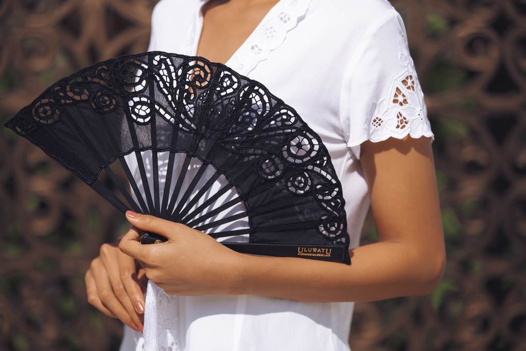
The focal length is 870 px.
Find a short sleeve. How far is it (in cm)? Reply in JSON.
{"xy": [381, 88], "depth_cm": 94.2}
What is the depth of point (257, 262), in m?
0.91
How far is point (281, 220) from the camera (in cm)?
93.8
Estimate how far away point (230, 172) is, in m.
0.94
